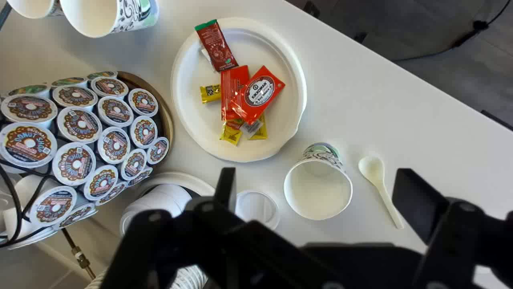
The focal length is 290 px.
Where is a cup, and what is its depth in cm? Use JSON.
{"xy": [98, 17], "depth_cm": 39.6}
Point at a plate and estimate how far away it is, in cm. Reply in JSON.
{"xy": [259, 47], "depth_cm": 44.7}
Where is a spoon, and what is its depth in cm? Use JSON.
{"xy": [369, 163], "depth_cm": 46.0}
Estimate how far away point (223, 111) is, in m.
0.456
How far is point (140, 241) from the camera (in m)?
0.095
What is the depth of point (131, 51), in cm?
50.6
